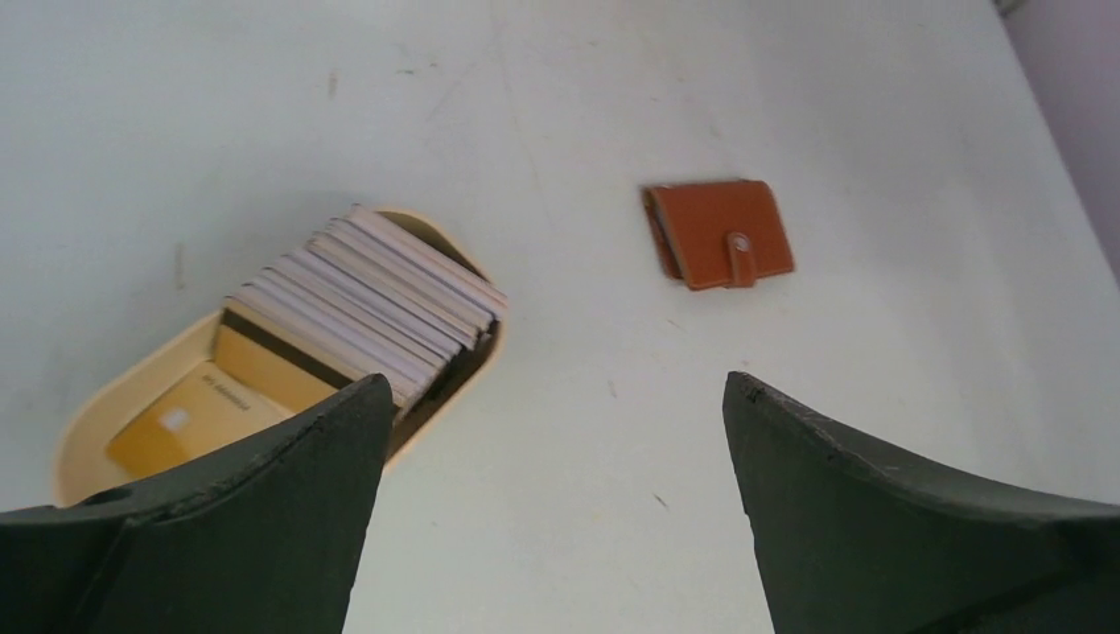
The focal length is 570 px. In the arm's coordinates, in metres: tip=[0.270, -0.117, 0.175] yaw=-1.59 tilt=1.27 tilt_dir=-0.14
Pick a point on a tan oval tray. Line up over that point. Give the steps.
Tan oval tray: at (87, 474)
Going straight down, the gripper lands at: (445, 462)
Offset right in the picture ≈ -0.146 m
Offset up in the picture ≈ -0.013 m
Picture right, in the arm's axes = (cos(yaw), sin(yaw)) = (cos(-1.59), sin(-1.59)) = (-0.019, -1.000)
Picture up, in the arm's axes = (-sin(yaw), cos(yaw)) = (1.000, -0.019)
Move = offset right × picture right + offset up × picture up = -0.146 × (-0.019, -1.000) + (-0.013) × (1.000, -0.019) = (-0.010, 0.146) m
Target = tip + move = (0.270, -0.117) + (-0.010, 0.146) = (0.260, 0.029) m
Distance to move = √((-0.010)² + 0.146²) = 0.146 m
Lined up already (within 0.02 m)? 0.146 ≥ 0.02, so no
